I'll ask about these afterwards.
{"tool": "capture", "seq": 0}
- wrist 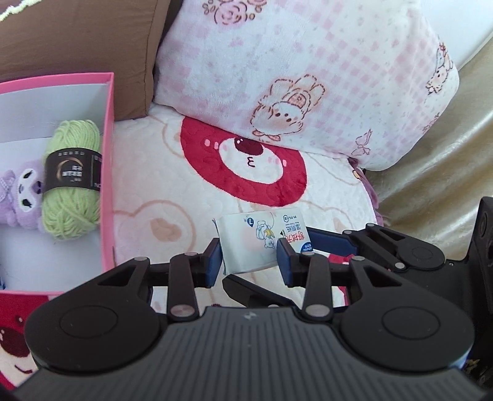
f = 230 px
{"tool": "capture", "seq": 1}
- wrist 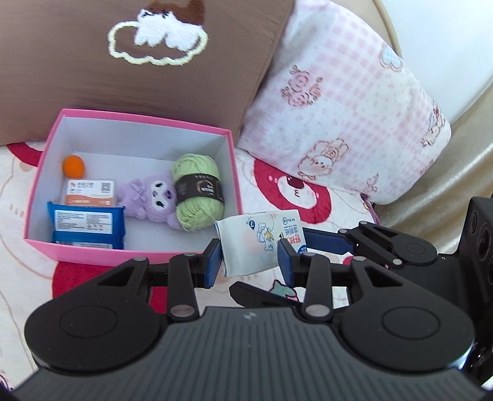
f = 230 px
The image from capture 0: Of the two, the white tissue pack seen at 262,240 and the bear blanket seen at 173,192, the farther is the bear blanket.
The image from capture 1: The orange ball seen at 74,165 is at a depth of 29.2 cm.
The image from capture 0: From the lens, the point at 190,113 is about 32.4 cm away.
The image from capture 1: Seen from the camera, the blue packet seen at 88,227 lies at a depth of 26.3 cm.
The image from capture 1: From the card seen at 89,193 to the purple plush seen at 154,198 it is 10.6 cm.
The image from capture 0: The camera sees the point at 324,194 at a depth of 40.2 cm.
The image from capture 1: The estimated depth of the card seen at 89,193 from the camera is 28.9 cm.
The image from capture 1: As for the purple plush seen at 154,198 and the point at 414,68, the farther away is the point at 414,68.
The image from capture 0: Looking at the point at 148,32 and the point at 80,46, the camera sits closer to the point at 80,46.
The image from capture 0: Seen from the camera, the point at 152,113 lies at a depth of 31.4 cm.
